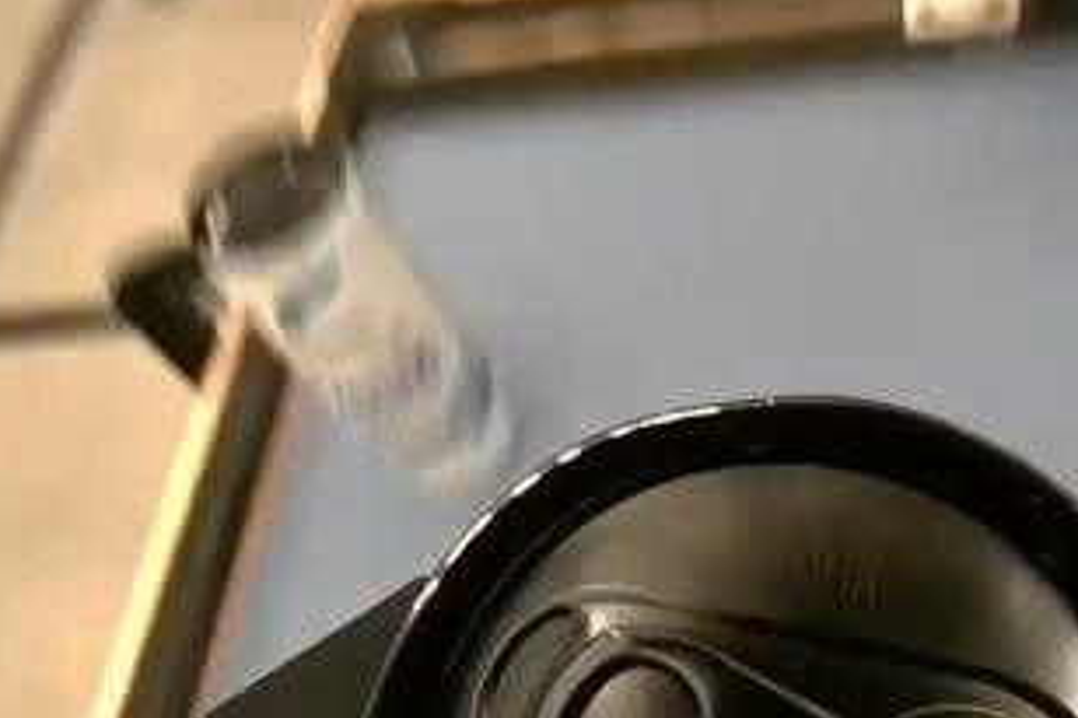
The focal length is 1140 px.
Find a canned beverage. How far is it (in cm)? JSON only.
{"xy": [299, 250], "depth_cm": 34.0}
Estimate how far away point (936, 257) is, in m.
0.47
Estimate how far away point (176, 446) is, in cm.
164.1
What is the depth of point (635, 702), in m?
0.08
